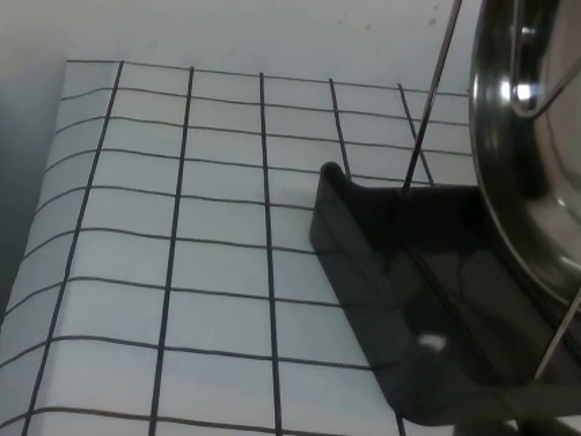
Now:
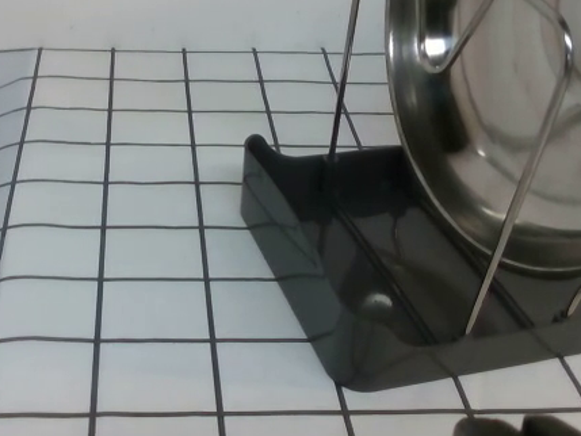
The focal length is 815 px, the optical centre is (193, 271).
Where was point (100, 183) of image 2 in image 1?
[173, 196]
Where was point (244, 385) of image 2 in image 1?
[304, 406]
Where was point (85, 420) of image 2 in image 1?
[146, 423]
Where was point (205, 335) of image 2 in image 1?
[267, 352]
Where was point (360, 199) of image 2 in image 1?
[430, 236]
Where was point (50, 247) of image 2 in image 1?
[121, 252]
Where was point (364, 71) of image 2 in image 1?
[440, 111]
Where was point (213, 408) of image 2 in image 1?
[272, 425]
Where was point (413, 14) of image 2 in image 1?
[507, 58]
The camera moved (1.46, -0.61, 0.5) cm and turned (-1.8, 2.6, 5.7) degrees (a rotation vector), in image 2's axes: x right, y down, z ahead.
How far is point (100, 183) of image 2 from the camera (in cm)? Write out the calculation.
Match in image 1: (173, 196)
Lens distortion: small
Corrected for the turn = (173, 196) rotated by (1.8, -2.6, -5.7) degrees = (127, 174)
Shift in x = 127 - 100 = 27 px
Pixels from centre = 127 - 193 = -66 px
Depth = (focal length * move right - pixels from centre * move ahead) / shift = (815 * 1.46 - (-66) * 0.5) / 27 = (1189.9 - (-33)) / 27 = 1222.9 / 27 = 45.3 cm
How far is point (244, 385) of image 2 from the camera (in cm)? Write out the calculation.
Match in image 1: (304, 406)
Lens distortion: small
Corrected for the turn = (304, 406) rotated by (1.8, -2.6, -5.7) degrees = (278, 369)
Shift in x = 278 - 244 = 34 px
Pixels from centre = 278 - 193 = 85 px
Depth = (focal length * move right - pixels from centre * move ahead) / shift = (815 * 1.46 - 85 * 0.5) / 34 = (1189.9 - 42.5) / 34 = 1147.4 / 34 = 33.7 cm
